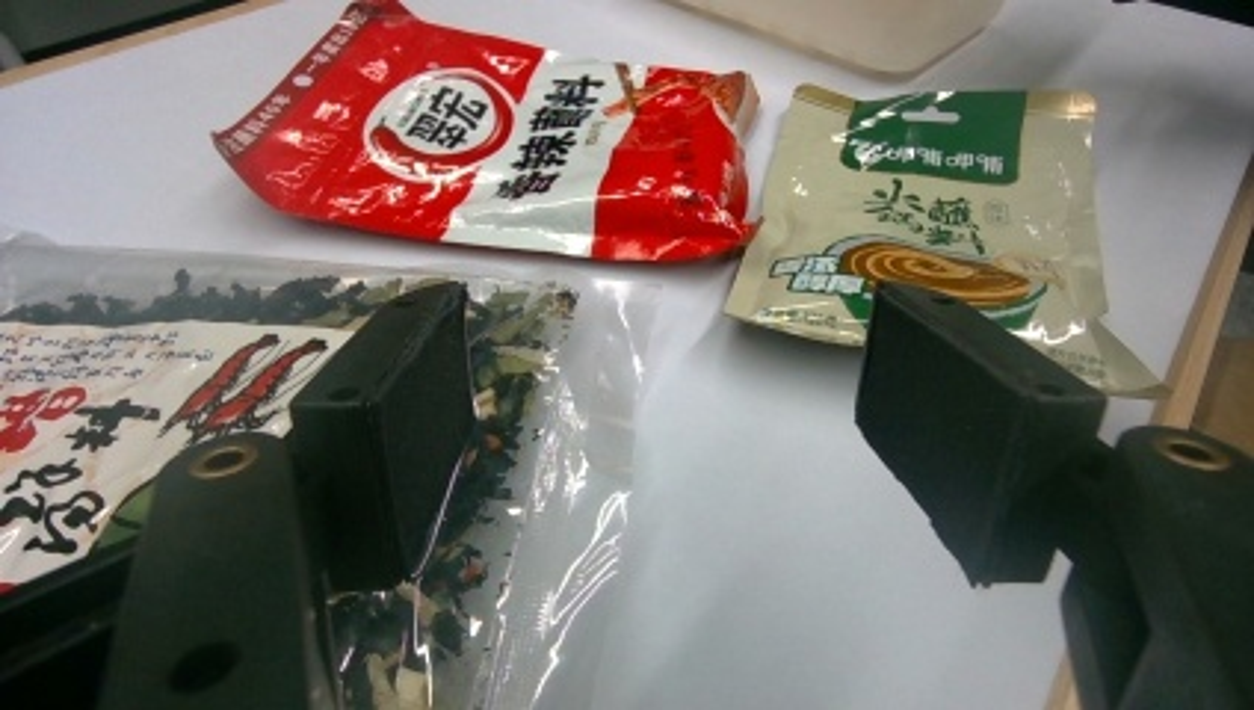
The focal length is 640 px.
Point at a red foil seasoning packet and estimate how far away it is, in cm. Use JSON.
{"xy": [433, 134], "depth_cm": 28.8}
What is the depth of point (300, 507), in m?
0.066
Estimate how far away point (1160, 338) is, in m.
0.227
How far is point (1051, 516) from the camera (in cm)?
7.6
